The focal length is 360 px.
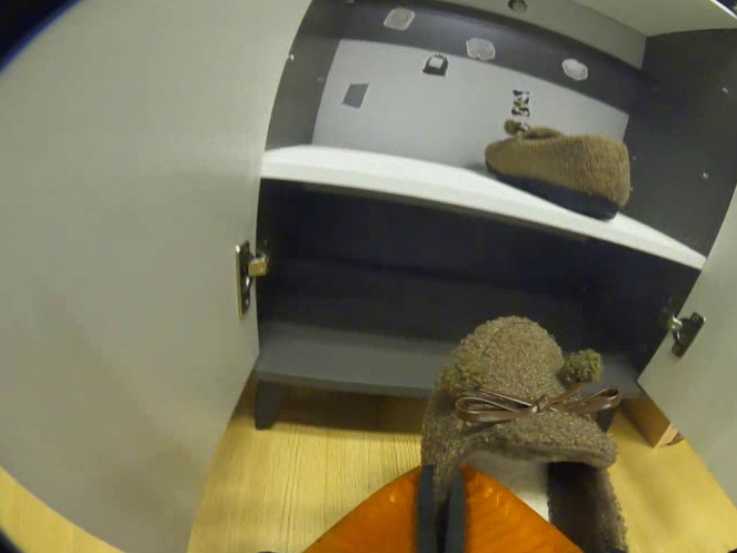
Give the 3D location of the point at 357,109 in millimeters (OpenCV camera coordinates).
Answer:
(-29, -291, 494)

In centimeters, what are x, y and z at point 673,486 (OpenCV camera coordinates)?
(43.0, 34.8, 28.2)

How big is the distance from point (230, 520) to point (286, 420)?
0.172 meters

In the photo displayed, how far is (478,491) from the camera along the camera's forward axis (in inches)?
3.95

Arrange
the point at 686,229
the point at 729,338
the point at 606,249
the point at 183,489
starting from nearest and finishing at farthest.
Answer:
the point at 183,489, the point at 729,338, the point at 686,229, the point at 606,249

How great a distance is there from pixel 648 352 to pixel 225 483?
56.2 centimetres

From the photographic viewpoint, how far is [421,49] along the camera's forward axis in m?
0.443

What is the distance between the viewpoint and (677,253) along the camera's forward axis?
0.899 ft

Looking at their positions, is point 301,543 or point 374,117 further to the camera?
point 374,117

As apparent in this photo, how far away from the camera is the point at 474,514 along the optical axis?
8.5 centimetres

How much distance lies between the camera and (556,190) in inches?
11.52

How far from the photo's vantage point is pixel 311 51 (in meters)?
0.339

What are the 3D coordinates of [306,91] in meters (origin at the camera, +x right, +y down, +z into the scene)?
(-0.090, -0.263, 0.390)

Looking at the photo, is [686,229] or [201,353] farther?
[686,229]

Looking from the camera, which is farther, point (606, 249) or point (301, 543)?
point (606, 249)

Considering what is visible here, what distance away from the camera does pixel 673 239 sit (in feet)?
1.124

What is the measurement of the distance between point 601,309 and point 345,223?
45.1 cm

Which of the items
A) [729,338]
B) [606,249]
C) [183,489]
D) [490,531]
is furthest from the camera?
[606,249]

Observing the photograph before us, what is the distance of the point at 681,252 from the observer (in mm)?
273

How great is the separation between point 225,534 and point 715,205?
0.703 meters

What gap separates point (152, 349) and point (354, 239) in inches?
17.67

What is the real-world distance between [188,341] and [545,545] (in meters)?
0.207

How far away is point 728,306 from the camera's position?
0.749 feet
